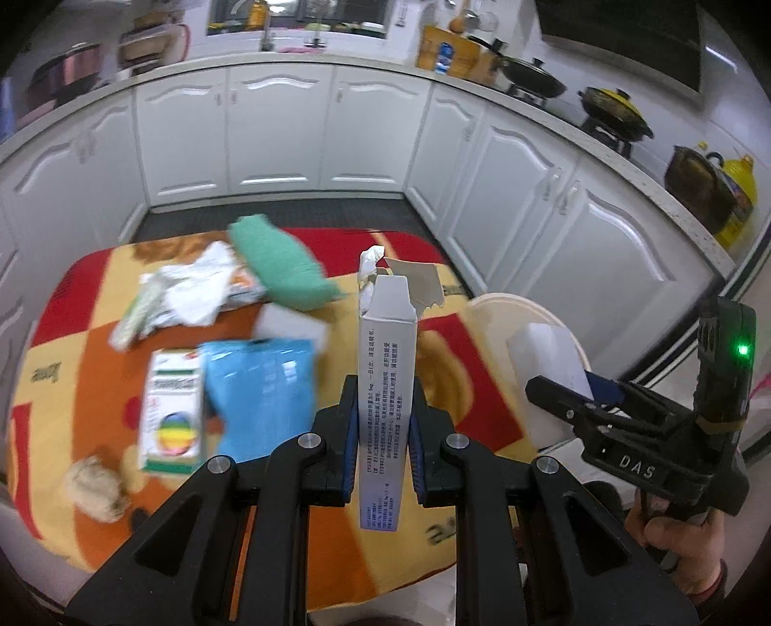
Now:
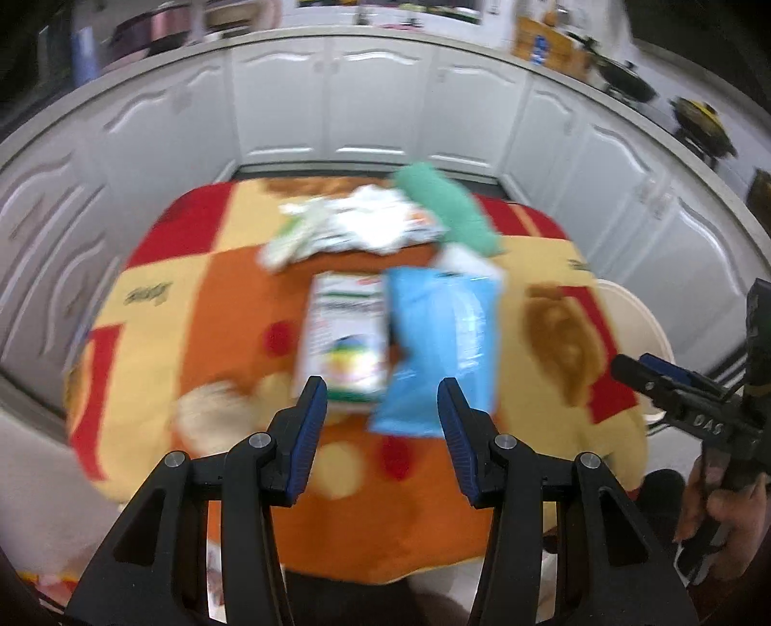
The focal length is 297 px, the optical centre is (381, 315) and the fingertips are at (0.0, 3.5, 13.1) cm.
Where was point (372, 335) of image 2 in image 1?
[191, 411]
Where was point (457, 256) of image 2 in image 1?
[271, 319]
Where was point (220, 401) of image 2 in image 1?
[91, 474]
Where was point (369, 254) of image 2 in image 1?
[193, 327]
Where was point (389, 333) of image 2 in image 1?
[205, 407]
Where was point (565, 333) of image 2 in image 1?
[424, 373]
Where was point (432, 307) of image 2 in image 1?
[241, 379]
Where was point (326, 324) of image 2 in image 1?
[156, 402]
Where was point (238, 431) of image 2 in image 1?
[110, 499]
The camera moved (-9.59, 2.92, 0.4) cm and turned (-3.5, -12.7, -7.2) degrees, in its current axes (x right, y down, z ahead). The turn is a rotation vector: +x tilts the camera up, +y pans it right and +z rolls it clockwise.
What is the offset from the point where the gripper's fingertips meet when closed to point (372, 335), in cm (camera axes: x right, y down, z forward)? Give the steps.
Same point in image 1: (191, 411)
Lens distortion: too large to triangulate
Estimated depth ~ 20.0 cm
Right of the camera = (x - centre x) * depth / focal length = (372 - 381) * 20.0 / 297 = -0.6 cm
Down from the camera = (y - centre y) * depth / focal length = (335 - 315) * 20.0 / 297 = 1.3 cm
Offset = (right, down, depth) - fingertips = (-0.6, 1.3, 20.0) - (0.0, 3.5, 13.1) = (-0.6, -2.2, 6.9) cm
Between the fingers? no
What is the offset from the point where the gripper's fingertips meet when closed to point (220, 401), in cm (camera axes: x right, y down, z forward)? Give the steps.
Same point in image 1: (91, 474)
Lens distortion: too large to triangulate
Estimated depth ~ 15.6 cm
Right of the camera ~ -9.8 cm
Down from the camera ~ 5.3 cm
Offset = (right, down, depth) - fingertips = (-9.8, 5.3, 15.6) - (0.0, 3.5, 13.1) = (-9.8, 1.8, 2.5) cm
Between the fingers? no
